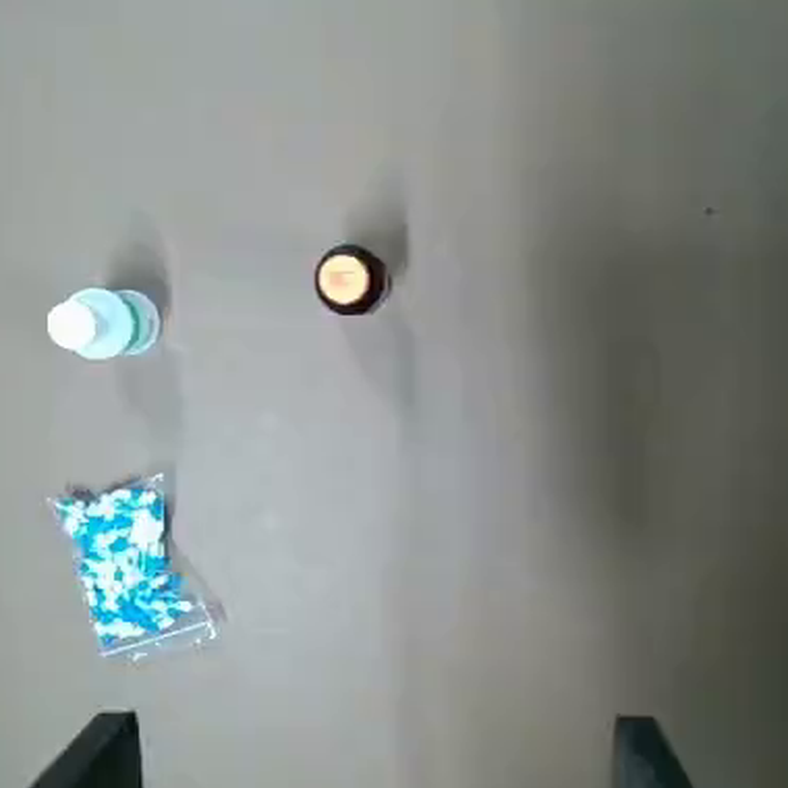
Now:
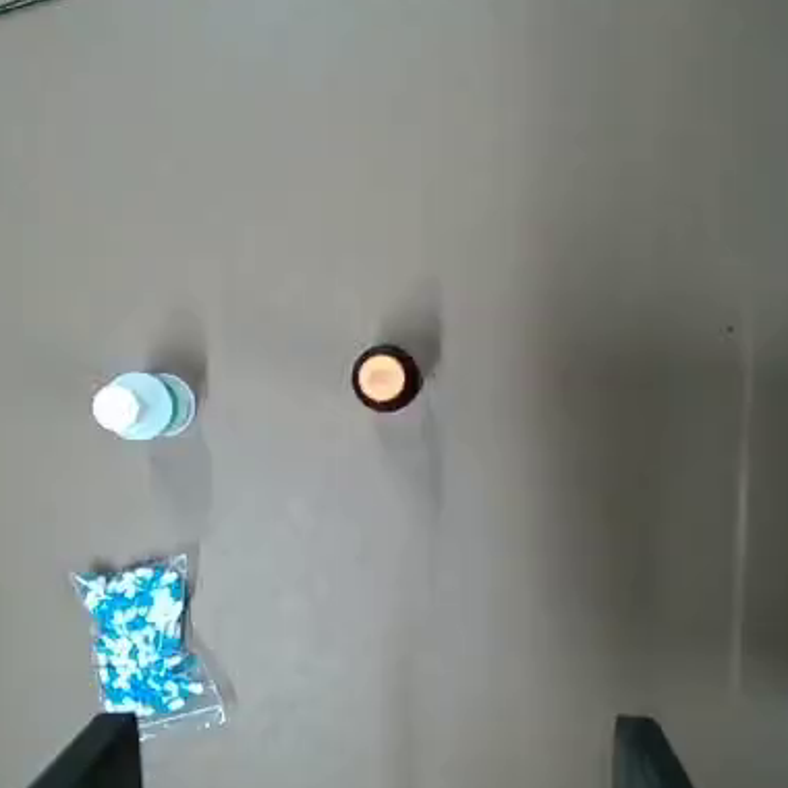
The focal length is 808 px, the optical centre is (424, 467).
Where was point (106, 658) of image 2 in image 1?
[92, 581]
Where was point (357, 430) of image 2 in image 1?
[325, 334]
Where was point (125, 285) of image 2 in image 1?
[74, 197]
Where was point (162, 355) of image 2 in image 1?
[120, 269]
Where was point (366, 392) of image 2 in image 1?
[329, 296]
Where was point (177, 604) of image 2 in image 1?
[158, 524]
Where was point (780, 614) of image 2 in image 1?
[764, 502]
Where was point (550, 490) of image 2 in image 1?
[527, 388]
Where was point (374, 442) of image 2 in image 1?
[343, 347]
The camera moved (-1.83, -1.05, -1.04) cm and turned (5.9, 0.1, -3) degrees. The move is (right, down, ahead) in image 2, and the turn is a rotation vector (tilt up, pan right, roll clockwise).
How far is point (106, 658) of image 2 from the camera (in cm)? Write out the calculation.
Same point in image 1: (92, 581)
Lens distortion: small
With the camera's turn undone = (92, 581) rotated by (-5.9, -0.1, 3) degrees = (76, 649)
Shift in x = 76 − 106 = -30 px
Pixels from centre = 76 − 424 = -348 px
Depth = (focal length × move right − pixels from centre × move ahead) ÷ shift = (808 × (-1.83) − (-348) × (-1.04)) ÷ (-30) = (-1478.64 − 361.92) ÷ (-30) = -1840.56 ÷ (-30) = 61.4 cm
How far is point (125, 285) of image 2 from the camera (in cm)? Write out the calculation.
Same point in image 1: (74, 197)
Lens distortion: small
With the camera's turn undone = (74, 197) rotated by (-5.9, -0.1, 3) degrees = (95, 269)
Shift in x = 95 − 125 = -30 px
Pixels from centre = 95 − 424 = -329 px
Depth = (focal length × move right − pixels from centre × move ahead) ÷ shift = (808 × (-1.83) − (-329) × (-1.04)) ÷ (-30) = (-1478.64 − 342.16) ÷ (-30) = -1820.8 ÷ (-30) = 60.7 cm
